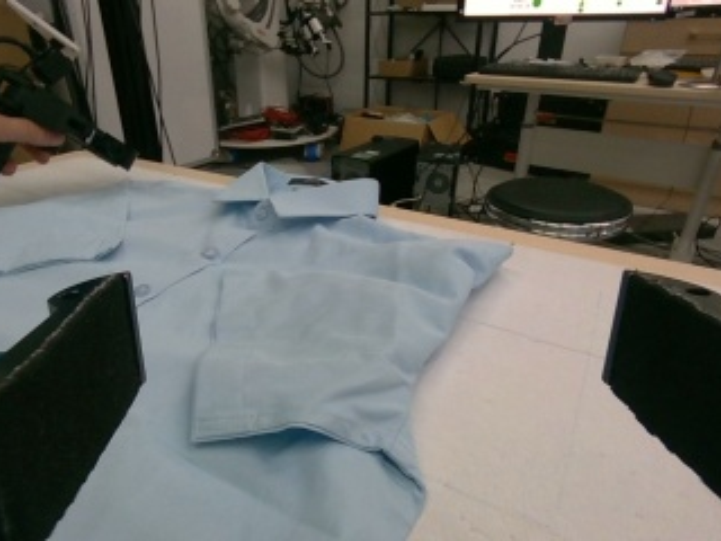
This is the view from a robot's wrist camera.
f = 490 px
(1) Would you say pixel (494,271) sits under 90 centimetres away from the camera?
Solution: Yes
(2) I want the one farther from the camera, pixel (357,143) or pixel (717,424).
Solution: Pixel (357,143)
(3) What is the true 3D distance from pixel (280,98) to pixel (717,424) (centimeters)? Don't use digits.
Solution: Three hundred thirty-seven centimetres
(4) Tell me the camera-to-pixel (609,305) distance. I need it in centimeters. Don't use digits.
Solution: Thirty-four centimetres
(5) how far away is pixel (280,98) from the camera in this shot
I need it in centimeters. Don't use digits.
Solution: Three hundred nineteen centimetres
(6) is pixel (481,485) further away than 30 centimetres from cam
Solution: No
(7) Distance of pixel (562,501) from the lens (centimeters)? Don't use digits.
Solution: Twenty centimetres
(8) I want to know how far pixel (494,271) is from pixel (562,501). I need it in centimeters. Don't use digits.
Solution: Nineteen centimetres
